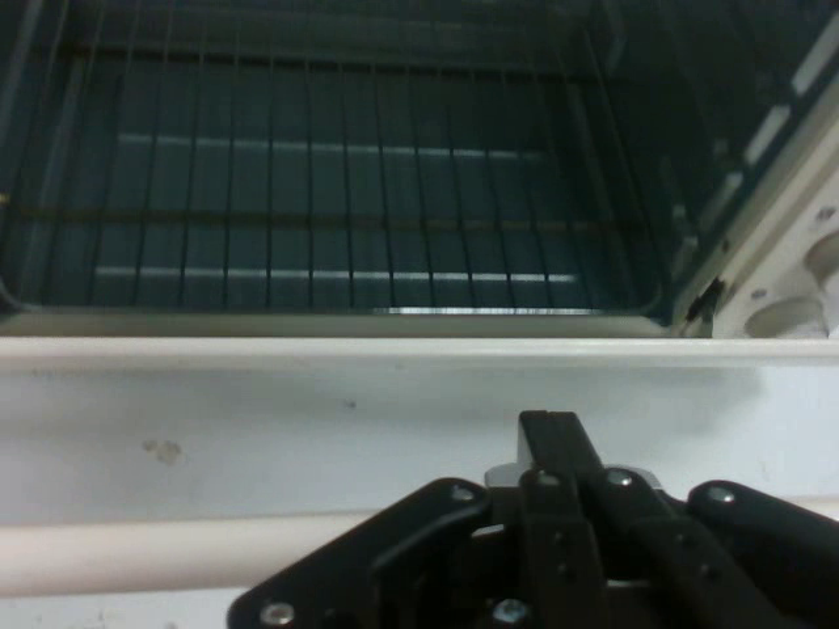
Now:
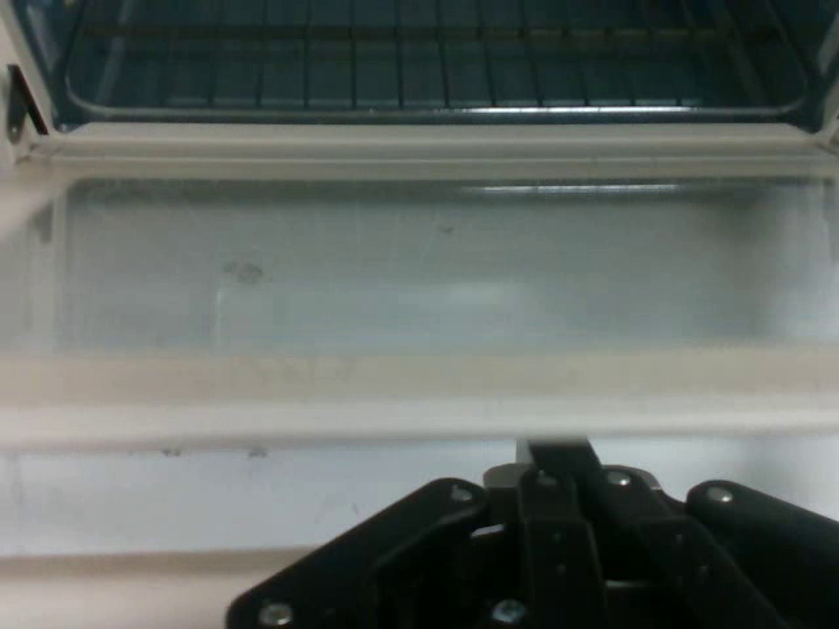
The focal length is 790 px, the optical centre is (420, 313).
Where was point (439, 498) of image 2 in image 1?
on the gripper
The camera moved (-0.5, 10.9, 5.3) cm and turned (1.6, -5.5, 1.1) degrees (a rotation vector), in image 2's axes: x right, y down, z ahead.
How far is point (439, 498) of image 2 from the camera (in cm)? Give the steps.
In image 1: it moves with the camera, so can't triangulate
Depth ≈ 13.2 cm
